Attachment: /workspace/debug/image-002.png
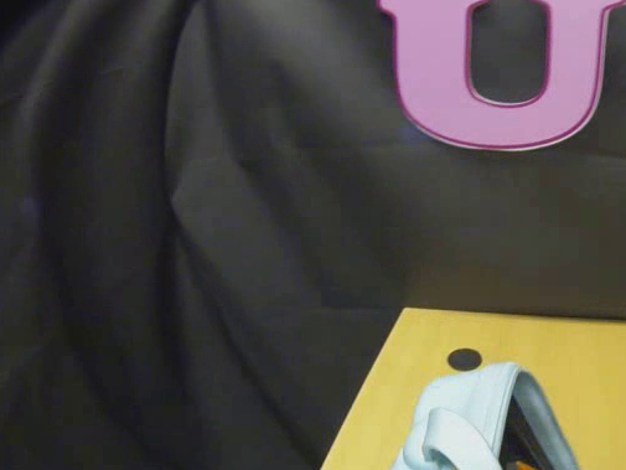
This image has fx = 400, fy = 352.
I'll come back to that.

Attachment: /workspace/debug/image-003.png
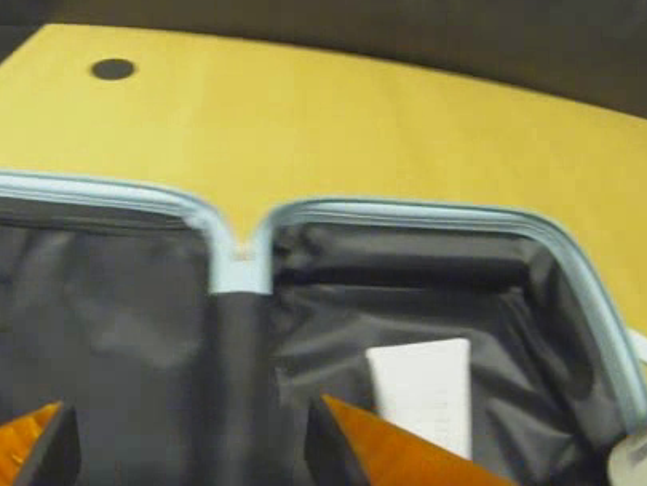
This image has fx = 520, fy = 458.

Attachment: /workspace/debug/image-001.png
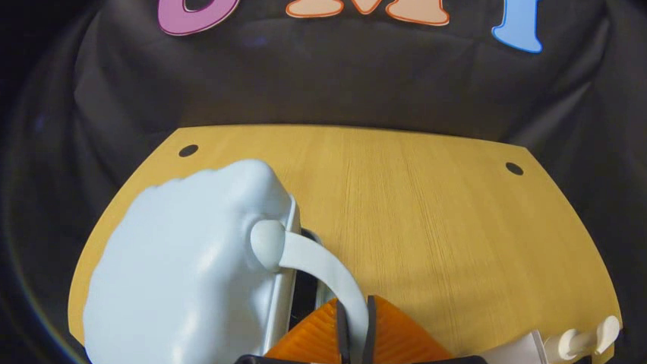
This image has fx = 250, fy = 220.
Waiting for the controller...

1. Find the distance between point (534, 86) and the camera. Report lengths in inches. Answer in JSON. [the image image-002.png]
{"value_in": 16.7}
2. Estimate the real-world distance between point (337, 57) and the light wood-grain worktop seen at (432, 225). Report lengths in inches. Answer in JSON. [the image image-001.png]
{"value_in": 17.4}
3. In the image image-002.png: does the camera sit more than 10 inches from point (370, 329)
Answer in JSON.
{"value": true}
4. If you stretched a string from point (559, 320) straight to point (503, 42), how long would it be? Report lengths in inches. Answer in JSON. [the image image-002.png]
{"value_in": 20.2}
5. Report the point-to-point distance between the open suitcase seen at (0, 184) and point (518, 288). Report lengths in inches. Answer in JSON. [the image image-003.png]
{"value_in": 14.1}
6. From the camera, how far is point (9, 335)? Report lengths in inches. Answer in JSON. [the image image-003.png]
{"value_in": 9.0}
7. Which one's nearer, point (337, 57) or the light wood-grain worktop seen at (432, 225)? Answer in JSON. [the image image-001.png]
{"value": "light wood-grain worktop seen at (432, 225)"}
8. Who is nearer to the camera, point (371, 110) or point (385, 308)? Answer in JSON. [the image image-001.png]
{"value": "point (385, 308)"}
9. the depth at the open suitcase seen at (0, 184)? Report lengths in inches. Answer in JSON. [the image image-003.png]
{"value_in": 10.5}
